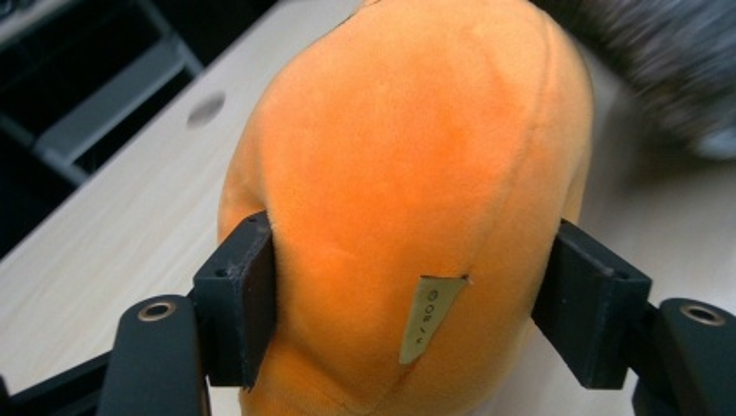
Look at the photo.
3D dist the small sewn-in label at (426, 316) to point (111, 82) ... 204.9cm
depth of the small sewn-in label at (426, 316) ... 7.4cm
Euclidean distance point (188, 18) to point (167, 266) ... 184.5cm
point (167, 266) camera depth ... 27.5cm
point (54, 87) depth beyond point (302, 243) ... 146.0cm
